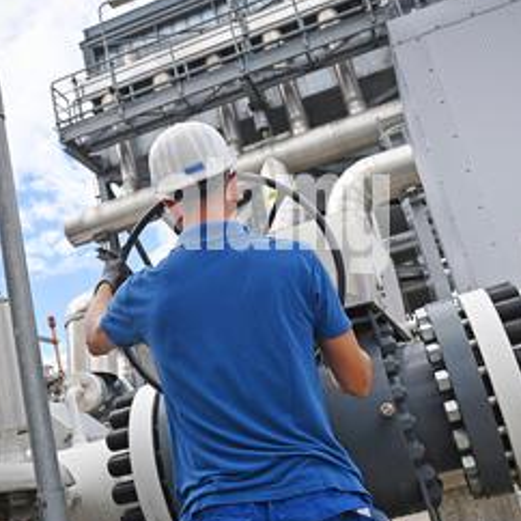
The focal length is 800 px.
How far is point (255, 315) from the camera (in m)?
2.264
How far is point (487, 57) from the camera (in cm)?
398.8
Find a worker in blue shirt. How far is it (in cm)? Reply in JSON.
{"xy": [240, 360], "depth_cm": 225.7}
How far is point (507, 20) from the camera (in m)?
4.002
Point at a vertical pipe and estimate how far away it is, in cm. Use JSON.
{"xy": [26, 330], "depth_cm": 298.9}
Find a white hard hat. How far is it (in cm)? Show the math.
Pixel: (188, 158)
Edge pixels: (149, 173), (224, 141)
Size in pixels = sqrt((224 - 149)^2 + (173 - 141)^2) = 82 px
True size ≈ 25.8 cm
Depth = focal length * true size / size in pixels = 800 * 25.8 / 82 = 251.7 cm
